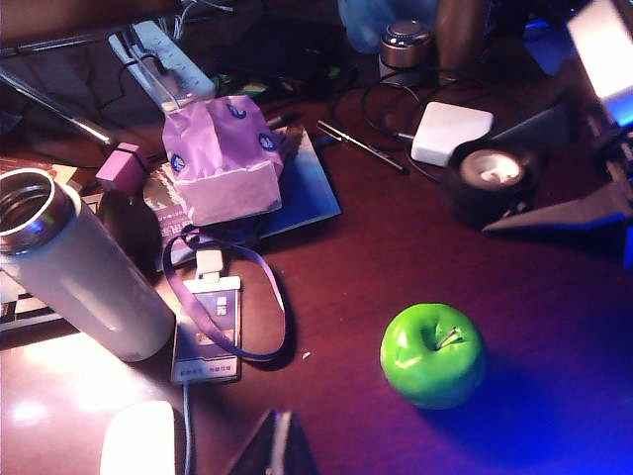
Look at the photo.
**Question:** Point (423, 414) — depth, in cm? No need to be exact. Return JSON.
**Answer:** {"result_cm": 37}

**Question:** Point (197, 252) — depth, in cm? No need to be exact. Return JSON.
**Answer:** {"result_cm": 47}

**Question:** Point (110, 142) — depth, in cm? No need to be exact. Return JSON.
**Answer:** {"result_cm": 57}

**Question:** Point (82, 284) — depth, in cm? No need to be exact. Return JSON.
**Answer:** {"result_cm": 32}

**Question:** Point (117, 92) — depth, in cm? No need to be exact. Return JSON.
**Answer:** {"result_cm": 67}

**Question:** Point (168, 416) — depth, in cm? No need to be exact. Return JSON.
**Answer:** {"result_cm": 38}

